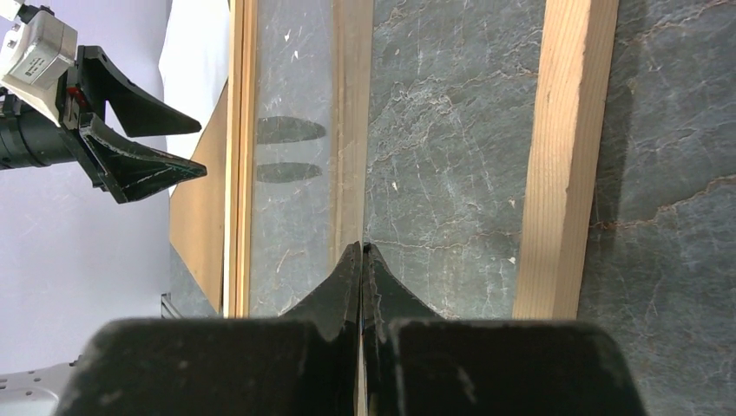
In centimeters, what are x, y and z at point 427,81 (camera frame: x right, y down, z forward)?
(3.2, -6.6, 19.2)

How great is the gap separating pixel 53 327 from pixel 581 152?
885 mm

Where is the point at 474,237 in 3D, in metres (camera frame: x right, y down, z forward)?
(0.050, 0.013, 0.172)

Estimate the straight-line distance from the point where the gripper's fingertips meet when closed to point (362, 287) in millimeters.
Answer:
51

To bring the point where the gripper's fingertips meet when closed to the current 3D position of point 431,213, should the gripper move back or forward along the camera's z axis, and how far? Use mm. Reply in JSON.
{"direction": "forward", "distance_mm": 43}

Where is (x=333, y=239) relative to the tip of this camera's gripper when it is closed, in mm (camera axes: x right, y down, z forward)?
(-21, 5, 115)

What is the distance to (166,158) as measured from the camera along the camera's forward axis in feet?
1.192

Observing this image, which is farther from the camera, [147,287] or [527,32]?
[147,287]

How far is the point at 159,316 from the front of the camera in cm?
79.2

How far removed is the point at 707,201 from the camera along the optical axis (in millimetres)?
109

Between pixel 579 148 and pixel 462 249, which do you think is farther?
pixel 462 249

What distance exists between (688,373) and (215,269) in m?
0.452

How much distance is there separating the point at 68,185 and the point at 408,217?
0.744 metres

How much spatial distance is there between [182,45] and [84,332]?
0.568 m

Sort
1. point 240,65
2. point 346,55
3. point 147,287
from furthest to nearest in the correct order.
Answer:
point 147,287
point 240,65
point 346,55

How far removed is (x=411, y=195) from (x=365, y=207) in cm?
4.1

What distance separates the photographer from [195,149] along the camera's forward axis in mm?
539

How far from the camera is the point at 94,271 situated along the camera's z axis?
2.347 feet

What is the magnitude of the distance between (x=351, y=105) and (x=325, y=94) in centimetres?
3.5

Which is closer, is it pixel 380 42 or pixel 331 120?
pixel 380 42

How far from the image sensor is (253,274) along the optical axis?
384mm

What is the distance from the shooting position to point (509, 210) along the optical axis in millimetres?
158

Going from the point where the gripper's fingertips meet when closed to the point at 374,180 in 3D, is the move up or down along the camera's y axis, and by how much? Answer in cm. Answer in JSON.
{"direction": "up", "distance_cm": 3.4}

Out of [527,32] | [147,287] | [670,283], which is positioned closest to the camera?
[670,283]

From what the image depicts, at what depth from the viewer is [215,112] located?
0.464 meters

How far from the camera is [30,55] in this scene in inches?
10.27

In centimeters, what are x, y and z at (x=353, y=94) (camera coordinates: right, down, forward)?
(-0.8, -7.5, 24.3)
